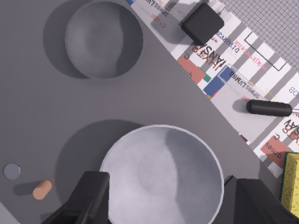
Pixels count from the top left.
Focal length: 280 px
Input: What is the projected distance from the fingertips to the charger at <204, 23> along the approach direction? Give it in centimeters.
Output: About 25.9 centimeters.
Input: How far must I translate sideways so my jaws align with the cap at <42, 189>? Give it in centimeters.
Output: Left by 16.4 centimeters.
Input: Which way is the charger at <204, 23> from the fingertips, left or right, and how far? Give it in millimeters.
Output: Right by 58 millimeters.
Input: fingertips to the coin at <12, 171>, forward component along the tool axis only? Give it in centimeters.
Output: About 30.0 centimeters.
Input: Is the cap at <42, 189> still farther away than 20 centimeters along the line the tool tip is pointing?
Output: Yes.
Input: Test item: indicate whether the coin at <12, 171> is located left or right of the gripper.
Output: Left.
